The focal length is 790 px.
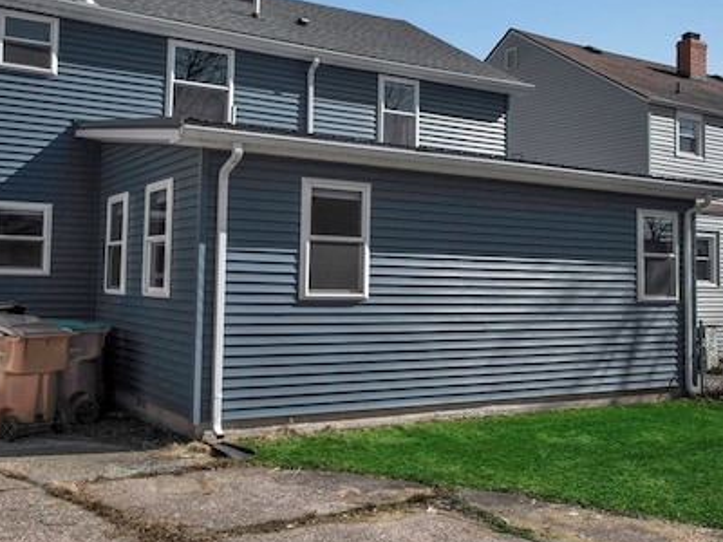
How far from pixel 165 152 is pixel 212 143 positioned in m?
1.43

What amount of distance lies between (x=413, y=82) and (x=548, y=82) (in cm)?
807

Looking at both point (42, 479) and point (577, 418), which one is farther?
point (577, 418)

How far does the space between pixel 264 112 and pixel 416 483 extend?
829 centimetres

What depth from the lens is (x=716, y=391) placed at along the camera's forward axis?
12.2 m

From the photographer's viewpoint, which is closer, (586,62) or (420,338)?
(420,338)

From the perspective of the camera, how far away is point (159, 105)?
40.7 ft

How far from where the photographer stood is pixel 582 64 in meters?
20.5

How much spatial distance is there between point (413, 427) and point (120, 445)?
322cm

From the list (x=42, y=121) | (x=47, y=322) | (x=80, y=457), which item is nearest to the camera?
(x=80, y=457)

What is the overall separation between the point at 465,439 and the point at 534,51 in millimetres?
16508

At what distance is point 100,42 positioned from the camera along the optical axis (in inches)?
468

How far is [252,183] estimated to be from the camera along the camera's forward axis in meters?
8.30

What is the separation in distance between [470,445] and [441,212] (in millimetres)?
2859

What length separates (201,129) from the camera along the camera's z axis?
25.0 ft

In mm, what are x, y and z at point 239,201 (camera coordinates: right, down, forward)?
(-1275, -727, 8212)

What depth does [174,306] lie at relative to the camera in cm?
852

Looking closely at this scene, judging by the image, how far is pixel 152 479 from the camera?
6.68 metres

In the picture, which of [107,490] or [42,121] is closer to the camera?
[107,490]

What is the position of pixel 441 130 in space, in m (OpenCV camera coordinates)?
(1.54, -2.70, 15.30)

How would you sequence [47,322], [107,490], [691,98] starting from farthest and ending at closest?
[691,98], [47,322], [107,490]

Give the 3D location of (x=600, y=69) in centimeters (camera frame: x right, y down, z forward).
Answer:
(607, -513, 2031)

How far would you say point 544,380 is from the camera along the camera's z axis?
10611 millimetres
